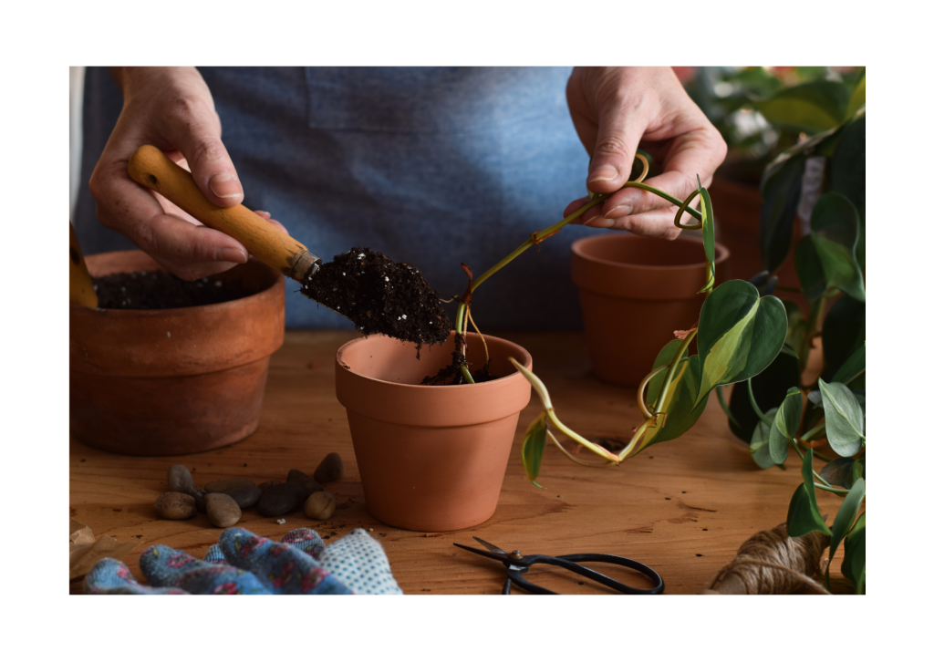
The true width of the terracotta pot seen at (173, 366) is 6 inches.
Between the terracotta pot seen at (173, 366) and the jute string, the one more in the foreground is the jute string.
